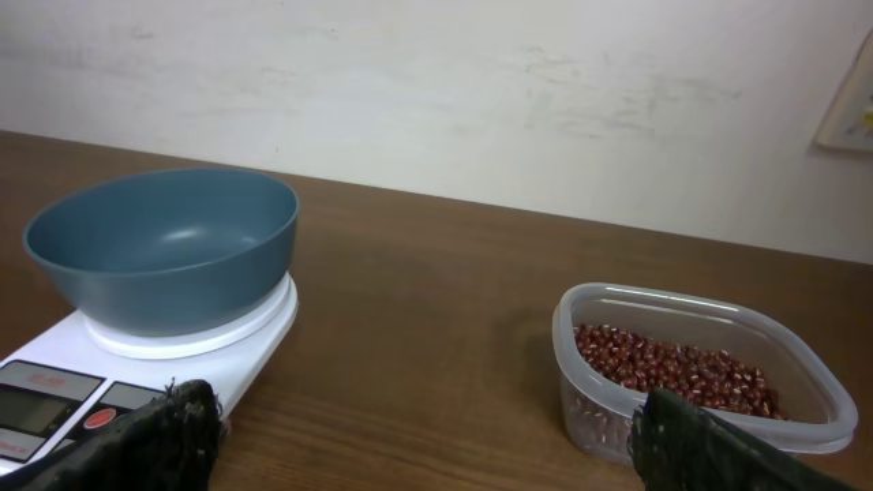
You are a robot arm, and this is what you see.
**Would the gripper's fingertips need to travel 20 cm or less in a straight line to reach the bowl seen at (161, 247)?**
Nope

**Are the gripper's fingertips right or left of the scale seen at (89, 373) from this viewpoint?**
Right

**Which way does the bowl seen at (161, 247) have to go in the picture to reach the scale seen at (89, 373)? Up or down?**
Down

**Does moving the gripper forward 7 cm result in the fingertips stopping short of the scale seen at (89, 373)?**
Yep

